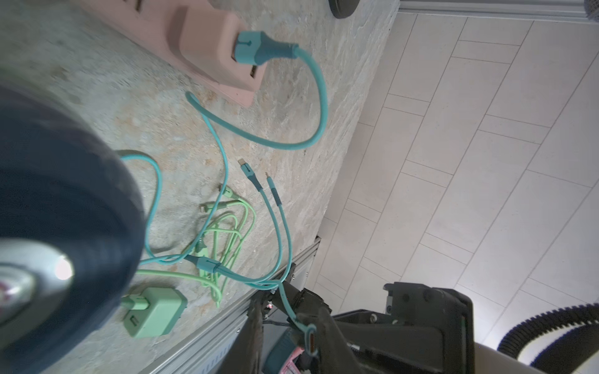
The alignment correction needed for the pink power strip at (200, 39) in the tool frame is 5 cm left and 11 cm up.
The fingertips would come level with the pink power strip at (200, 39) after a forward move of 7 cm.
